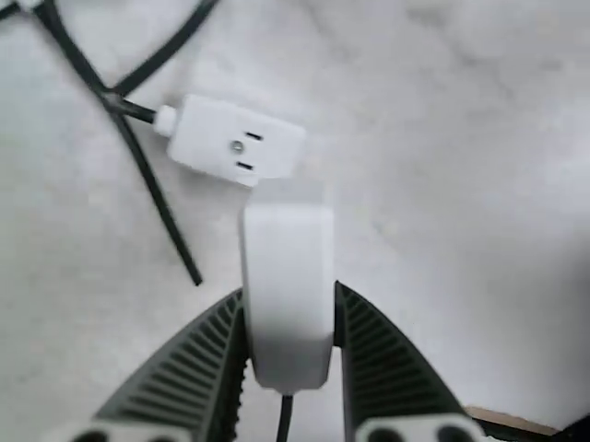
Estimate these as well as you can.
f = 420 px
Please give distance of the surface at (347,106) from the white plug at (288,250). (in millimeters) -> About 95 mm, straight-line.
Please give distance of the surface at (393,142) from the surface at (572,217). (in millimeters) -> About 89 mm, straight-line.
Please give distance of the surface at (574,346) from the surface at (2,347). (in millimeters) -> About 301 mm, straight-line.
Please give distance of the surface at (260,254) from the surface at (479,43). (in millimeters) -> About 128 mm, straight-line.
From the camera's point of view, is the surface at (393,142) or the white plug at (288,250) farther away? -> The surface at (393,142) lies farther out.
